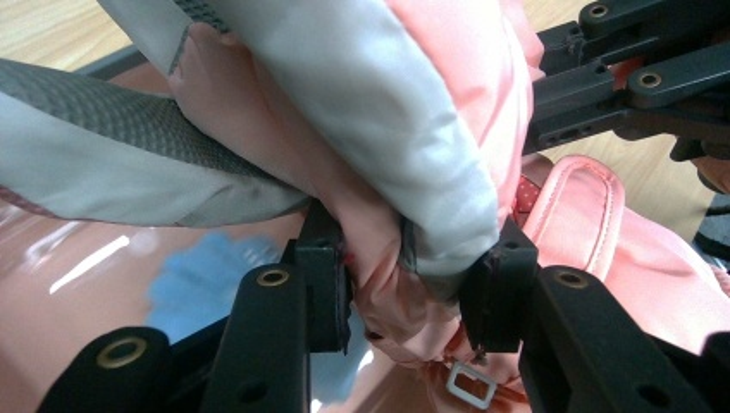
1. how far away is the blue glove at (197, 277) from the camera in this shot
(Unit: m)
Roughly 0.241 m from the viewpoint.
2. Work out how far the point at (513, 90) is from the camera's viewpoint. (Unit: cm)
I'd say 7.8 cm.
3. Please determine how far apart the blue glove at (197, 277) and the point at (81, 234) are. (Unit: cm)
Roughly 7.3 cm in a straight line.
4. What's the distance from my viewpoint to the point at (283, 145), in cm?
I'd estimate 8.3 cm.
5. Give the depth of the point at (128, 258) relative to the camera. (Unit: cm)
23.2 cm or so.
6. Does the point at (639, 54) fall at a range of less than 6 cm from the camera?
No
